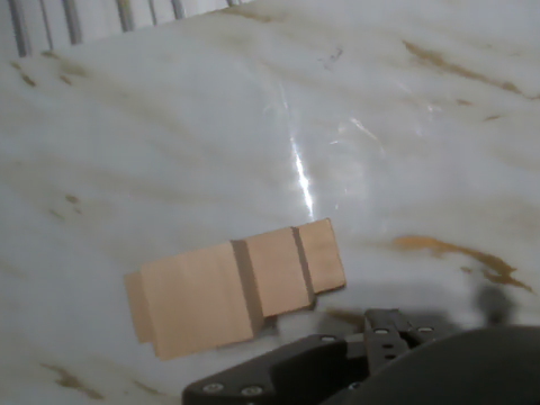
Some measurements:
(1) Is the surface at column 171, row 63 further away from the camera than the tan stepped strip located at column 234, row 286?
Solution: yes
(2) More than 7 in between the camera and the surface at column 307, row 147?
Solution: yes
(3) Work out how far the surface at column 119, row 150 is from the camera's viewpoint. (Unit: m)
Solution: 0.418 m
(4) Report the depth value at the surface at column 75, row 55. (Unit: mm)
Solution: 428 mm
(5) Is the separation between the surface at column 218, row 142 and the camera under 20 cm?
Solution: no
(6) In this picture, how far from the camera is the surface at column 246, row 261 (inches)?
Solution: 11.8 in
